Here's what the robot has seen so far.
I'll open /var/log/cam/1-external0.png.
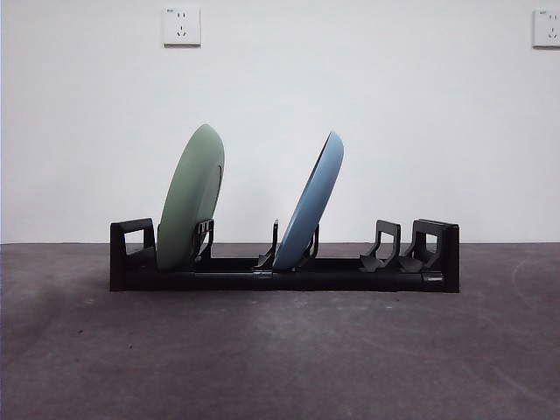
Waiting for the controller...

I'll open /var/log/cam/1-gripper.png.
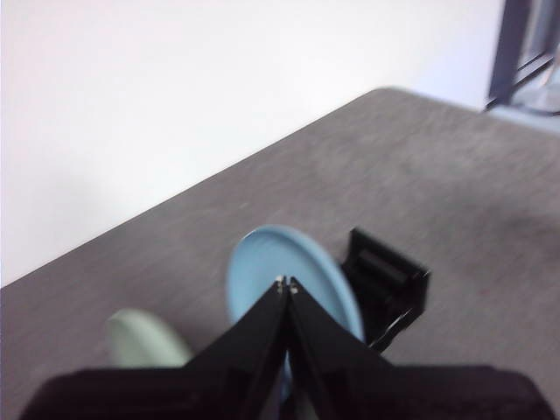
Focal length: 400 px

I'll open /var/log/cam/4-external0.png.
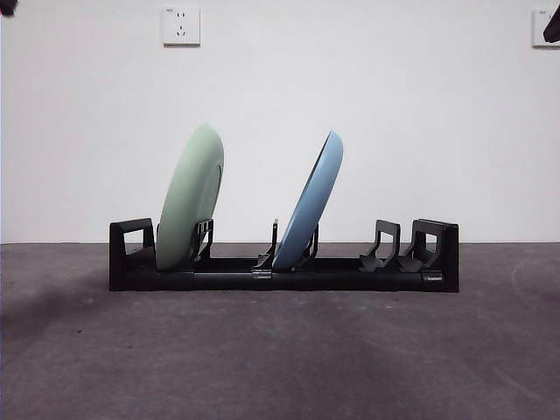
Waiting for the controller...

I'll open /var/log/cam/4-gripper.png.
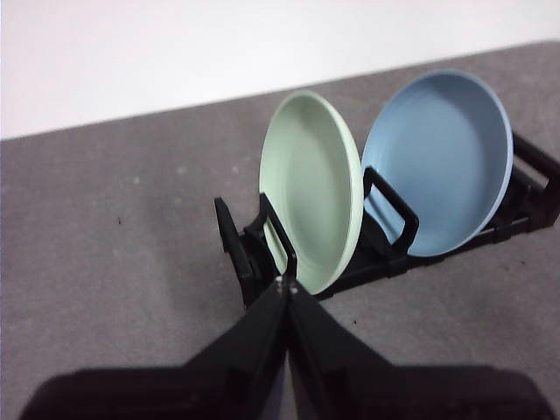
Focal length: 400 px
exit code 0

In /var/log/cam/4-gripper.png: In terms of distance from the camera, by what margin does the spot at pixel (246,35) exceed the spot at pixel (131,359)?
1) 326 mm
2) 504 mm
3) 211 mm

1

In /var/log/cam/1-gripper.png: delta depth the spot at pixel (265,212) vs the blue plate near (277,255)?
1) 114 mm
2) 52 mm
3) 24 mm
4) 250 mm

4

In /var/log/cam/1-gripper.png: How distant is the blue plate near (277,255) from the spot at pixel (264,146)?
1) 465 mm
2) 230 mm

1

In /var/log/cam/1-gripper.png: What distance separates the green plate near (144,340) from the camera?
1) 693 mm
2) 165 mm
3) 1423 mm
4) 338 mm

4

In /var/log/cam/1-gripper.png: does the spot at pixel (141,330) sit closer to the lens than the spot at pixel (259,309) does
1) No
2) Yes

1

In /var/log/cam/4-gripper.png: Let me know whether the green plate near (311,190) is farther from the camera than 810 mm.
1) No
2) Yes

1

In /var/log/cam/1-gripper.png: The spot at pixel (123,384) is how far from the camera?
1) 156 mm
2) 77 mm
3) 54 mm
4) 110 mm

3

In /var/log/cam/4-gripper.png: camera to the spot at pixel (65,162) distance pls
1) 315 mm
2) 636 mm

2

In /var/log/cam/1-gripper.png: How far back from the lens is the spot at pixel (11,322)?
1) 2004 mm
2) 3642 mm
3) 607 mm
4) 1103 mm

3

